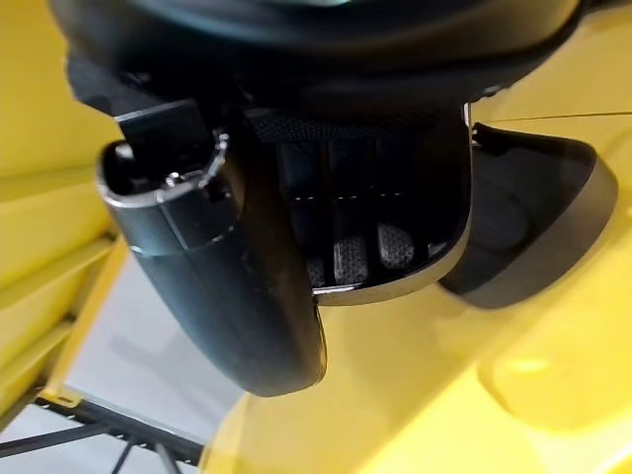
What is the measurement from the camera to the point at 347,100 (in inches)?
1.92

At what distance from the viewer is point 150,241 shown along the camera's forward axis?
50 mm

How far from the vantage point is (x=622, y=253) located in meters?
0.172

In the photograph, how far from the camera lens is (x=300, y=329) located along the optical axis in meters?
0.069

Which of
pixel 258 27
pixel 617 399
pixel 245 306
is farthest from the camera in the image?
pixel 617 399

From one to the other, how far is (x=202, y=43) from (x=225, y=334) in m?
0.052

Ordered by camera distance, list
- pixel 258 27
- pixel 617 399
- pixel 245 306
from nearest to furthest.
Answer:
pixel 258 27, pixel 245 306, pixel 617 399

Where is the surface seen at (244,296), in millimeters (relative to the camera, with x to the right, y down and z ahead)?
(-14, 10, 58)

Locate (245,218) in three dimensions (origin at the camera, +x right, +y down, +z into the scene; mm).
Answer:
(-12, -5, 52)

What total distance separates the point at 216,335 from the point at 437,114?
0.065 m

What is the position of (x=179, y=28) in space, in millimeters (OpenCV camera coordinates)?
(-18, -29, 39)

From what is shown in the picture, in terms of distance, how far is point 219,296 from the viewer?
0.186 feet

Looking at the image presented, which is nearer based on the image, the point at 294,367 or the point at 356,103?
the point at 356,103

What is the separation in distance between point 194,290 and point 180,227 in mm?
14

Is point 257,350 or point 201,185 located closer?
point 201,185

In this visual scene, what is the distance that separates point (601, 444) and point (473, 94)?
19.6 centimetres

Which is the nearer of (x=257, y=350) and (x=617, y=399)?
(x=257, y=350)

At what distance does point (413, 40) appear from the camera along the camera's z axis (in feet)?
0.137

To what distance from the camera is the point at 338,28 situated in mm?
40

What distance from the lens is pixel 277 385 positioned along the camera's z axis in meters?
0.078

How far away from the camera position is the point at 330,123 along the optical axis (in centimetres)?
6.1

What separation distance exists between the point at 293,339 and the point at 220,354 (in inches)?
0.67

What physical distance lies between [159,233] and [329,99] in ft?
0.116
